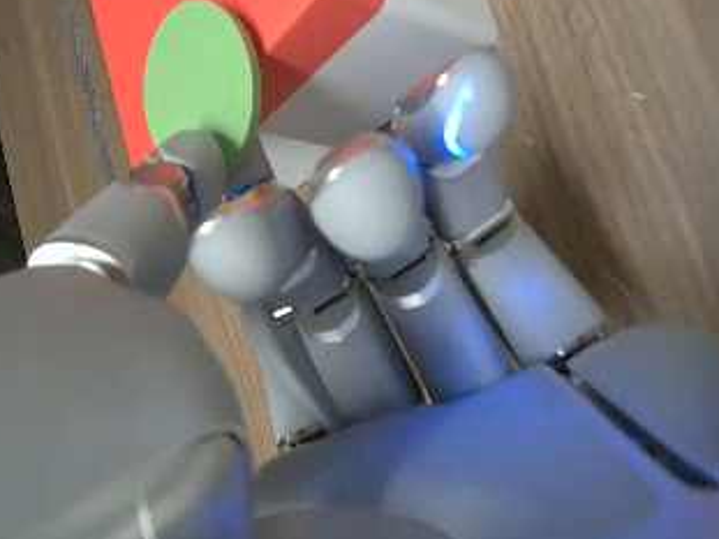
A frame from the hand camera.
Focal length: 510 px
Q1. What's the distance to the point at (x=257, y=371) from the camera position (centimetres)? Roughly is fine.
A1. 28 cm

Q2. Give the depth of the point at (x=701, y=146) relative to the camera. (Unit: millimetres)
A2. 147 mm

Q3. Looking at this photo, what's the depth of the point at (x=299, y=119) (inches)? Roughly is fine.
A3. 7 in

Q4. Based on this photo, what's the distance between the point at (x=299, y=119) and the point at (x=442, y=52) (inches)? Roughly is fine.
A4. 2 in

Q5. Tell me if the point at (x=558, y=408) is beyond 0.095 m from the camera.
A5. no

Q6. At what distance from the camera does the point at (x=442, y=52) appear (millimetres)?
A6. 168 mm

